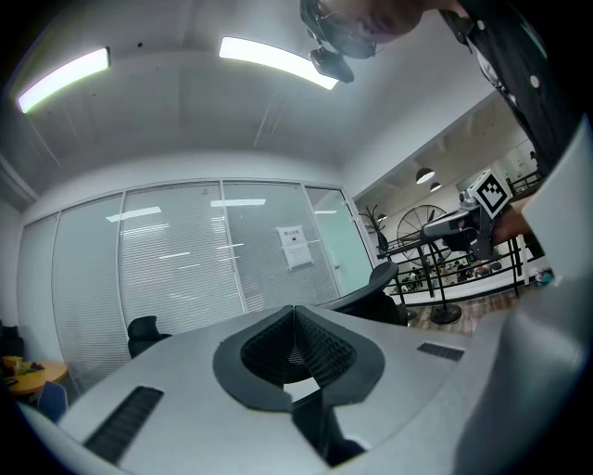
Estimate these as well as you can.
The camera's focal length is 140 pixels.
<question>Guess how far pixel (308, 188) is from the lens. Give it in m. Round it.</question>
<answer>2.0 m</answer>
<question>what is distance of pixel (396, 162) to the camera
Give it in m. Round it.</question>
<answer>1.8 m</answer>
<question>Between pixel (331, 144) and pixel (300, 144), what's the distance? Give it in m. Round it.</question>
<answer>0.7 m</answer>
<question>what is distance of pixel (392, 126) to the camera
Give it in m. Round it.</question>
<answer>1.7 m</answer>
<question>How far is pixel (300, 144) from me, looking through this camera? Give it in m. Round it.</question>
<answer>2.3 m</answer>
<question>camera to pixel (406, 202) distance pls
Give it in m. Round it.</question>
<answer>2.5 m</answer>
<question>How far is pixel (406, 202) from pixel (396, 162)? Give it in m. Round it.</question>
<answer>1.1 m</answer>
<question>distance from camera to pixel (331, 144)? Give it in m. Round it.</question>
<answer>2.5 m</answer>
